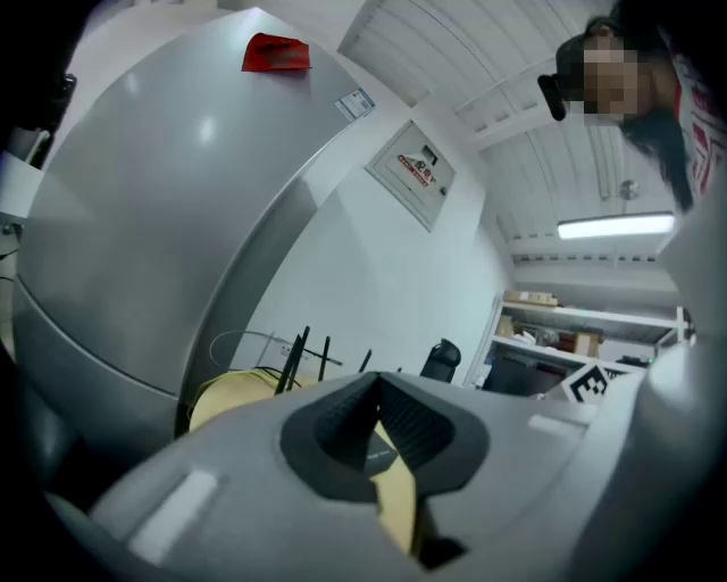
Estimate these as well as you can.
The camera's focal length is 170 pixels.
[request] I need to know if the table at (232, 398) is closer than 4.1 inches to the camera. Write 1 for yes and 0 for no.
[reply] 0
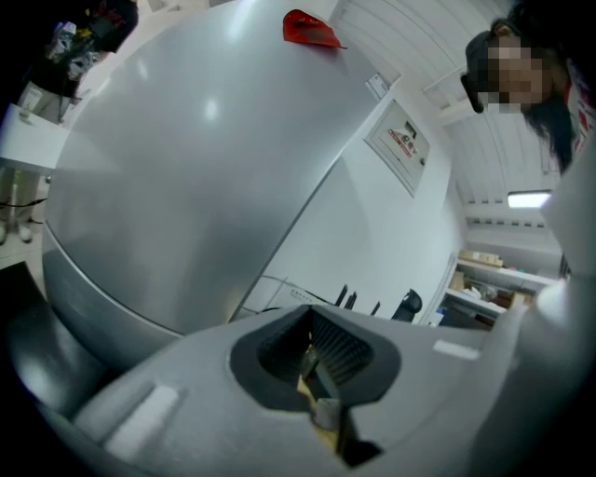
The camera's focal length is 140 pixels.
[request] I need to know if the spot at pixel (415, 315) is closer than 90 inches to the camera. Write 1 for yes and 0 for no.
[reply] 1
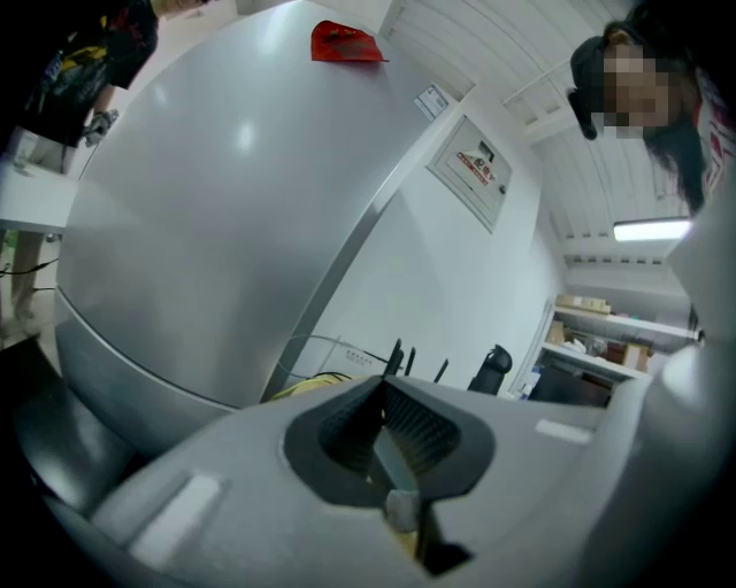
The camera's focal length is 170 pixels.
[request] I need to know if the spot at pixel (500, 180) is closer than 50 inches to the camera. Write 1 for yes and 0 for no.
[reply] 1
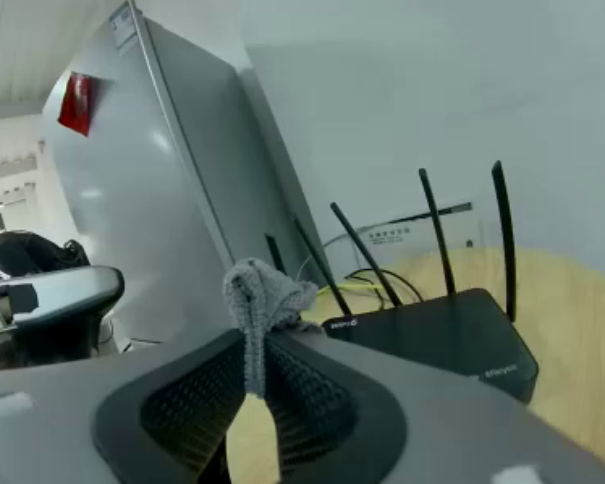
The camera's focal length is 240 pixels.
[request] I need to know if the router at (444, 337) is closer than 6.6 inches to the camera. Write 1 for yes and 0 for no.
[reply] 0
